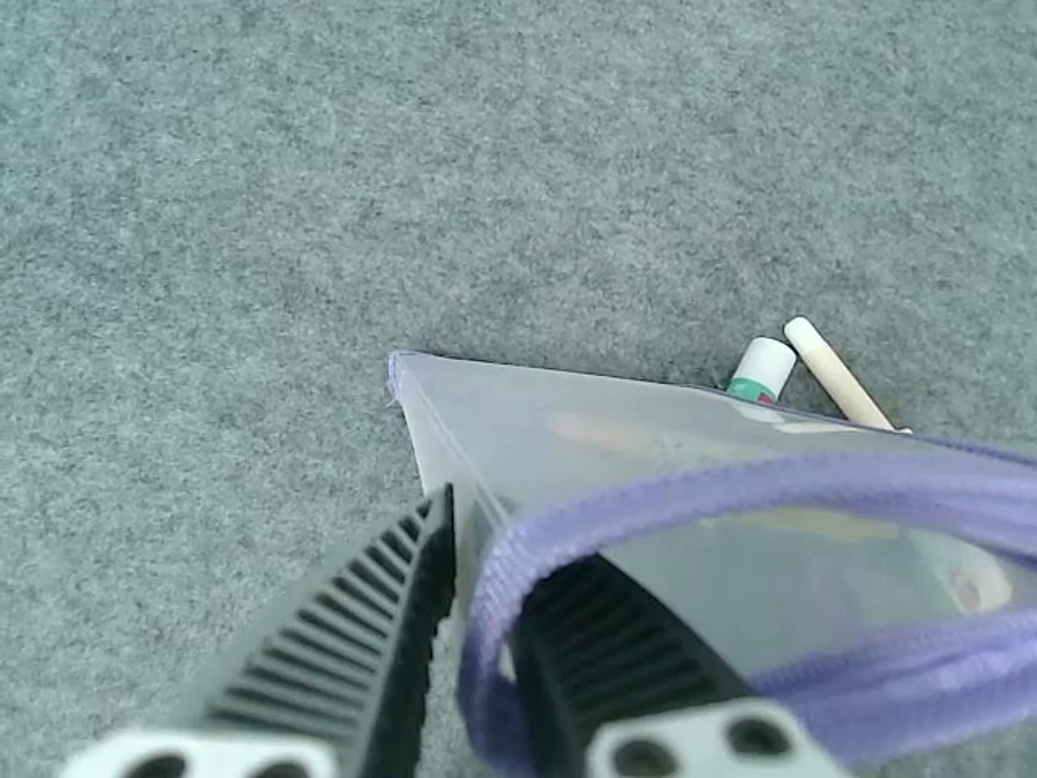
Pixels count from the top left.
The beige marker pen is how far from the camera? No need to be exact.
Approx. 309 mm.
